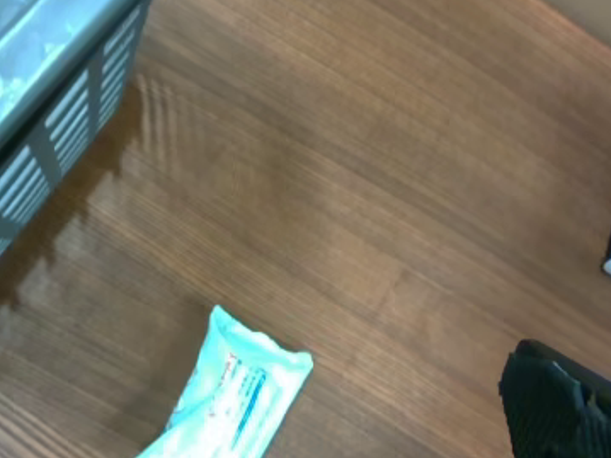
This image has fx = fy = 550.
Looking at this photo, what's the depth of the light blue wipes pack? 0.357 metres.
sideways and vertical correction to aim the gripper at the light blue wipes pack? Right by 0.008 metres and down by 0.207 metres.
